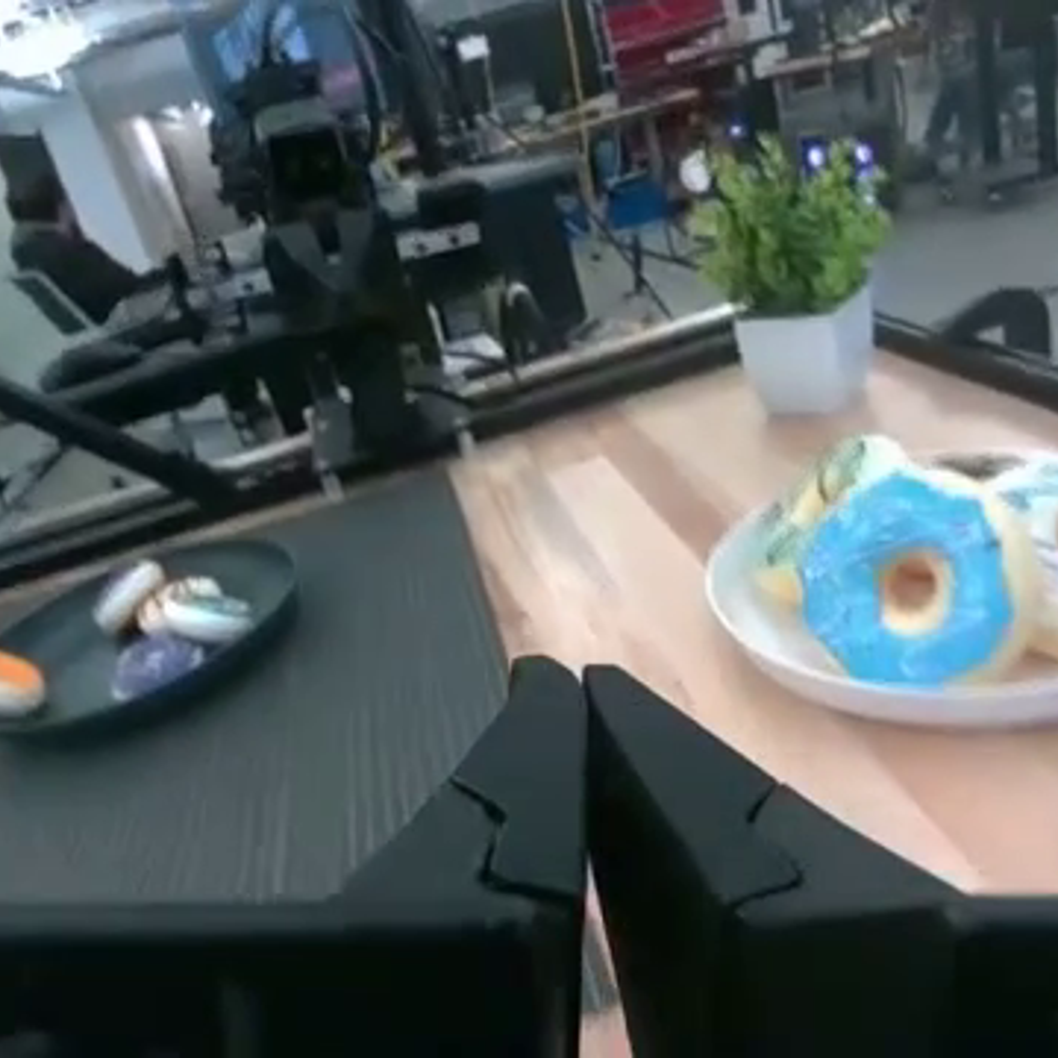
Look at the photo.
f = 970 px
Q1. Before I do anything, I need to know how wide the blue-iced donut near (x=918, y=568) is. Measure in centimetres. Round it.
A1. About 8 centimetres.

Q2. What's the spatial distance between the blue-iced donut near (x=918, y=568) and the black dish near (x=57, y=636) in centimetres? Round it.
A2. About 48 centimetres.

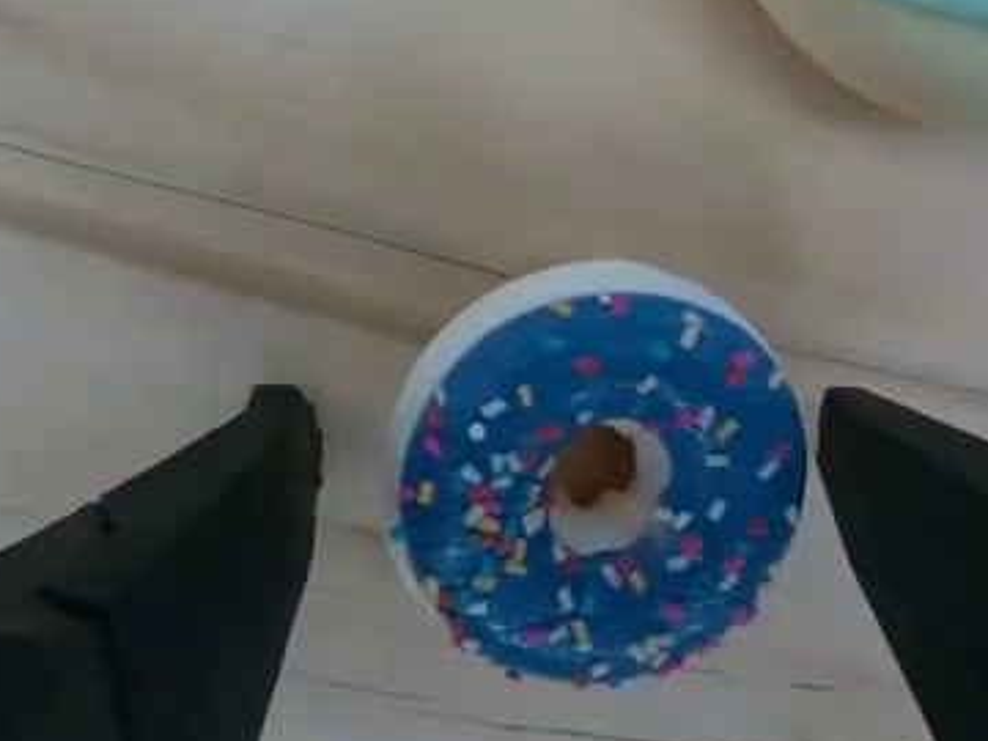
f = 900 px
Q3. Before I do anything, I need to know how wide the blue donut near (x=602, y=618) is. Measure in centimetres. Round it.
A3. About 4 centimetres.

